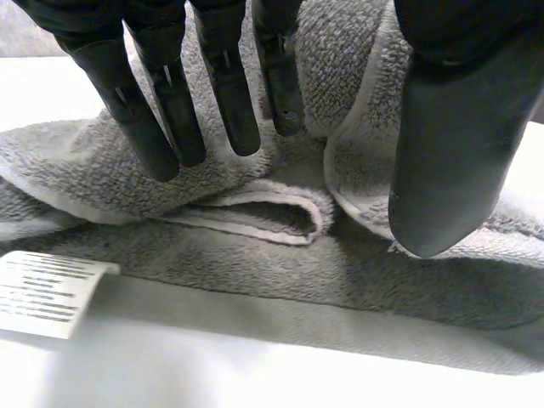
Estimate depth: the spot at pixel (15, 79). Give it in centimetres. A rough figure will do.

The depth is 47 centimetres.

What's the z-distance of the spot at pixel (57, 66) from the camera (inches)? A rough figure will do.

Looks like 22 inches.

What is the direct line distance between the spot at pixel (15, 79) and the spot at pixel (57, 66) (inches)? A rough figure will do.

Estimated: 4 inches.

